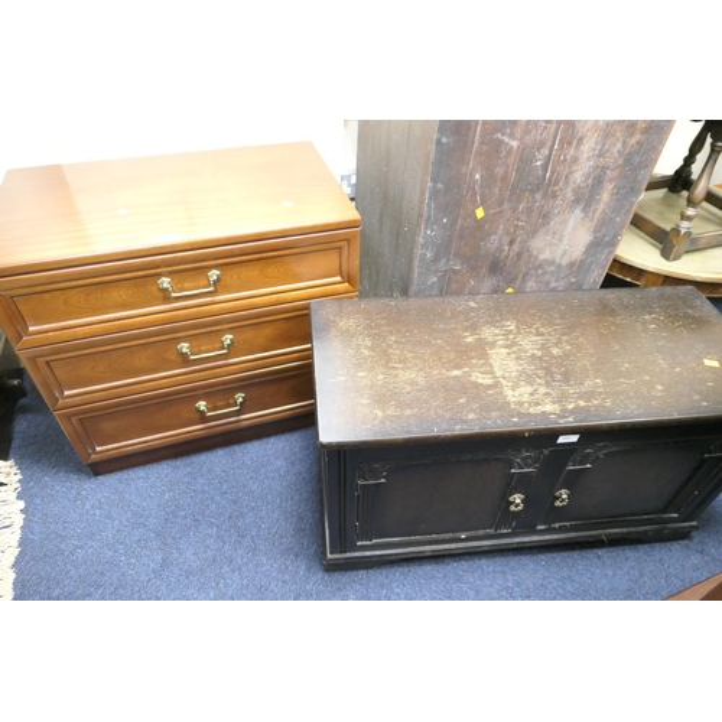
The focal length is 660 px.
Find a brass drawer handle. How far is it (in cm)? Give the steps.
Pixel: (185, 293)
Endpoints: (161, 289), (220, 279)
Apparent size = √((220 - 161)² + (289 - 279)²) = 60 px
Actual size ≈ 12.9 cm
Depth = focal length × actual size / apparent size = 660 × 12.9 / 60 = 141.9 cm
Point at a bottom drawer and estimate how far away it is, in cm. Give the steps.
Pixel: (188, 413)
Endpoints: (70, 436), (312, 387)
Apparent size = √((312 - 70)² + (436 - 387)²) = 247 px
Actual size ≈ 62.5 cm
Depth = focal length × actual size / apparent size = 660 × 62.5 / 247 = 167.0 cm
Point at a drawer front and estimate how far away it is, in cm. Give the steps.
Pixel: (169, 357)
Endpoints: (33, 377), (308, 331)
Apparent size = √((308 - 33)² + (377 - 331)²) = 279 px
Actual size ≈ 64.8 cm
Depth = focal length × actual size / apparent size = 660 × 64.8 / 279 = 153.3 cm
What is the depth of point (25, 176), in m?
1.587
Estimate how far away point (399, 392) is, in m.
1.313
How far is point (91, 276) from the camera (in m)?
1.362
